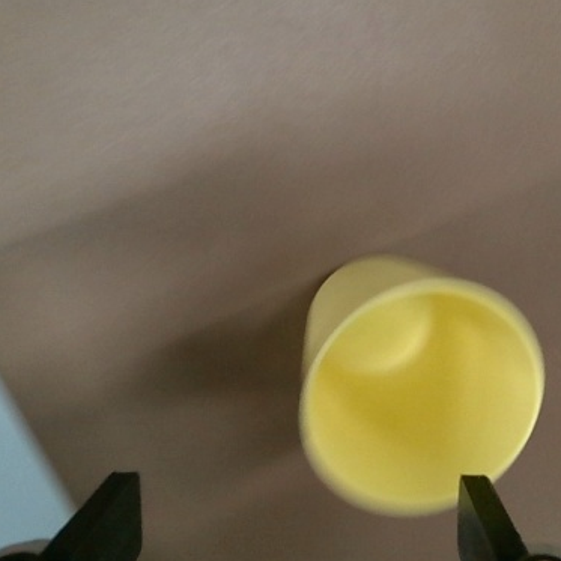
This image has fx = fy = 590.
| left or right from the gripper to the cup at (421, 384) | right |
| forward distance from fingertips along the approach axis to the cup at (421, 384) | 8 cm |
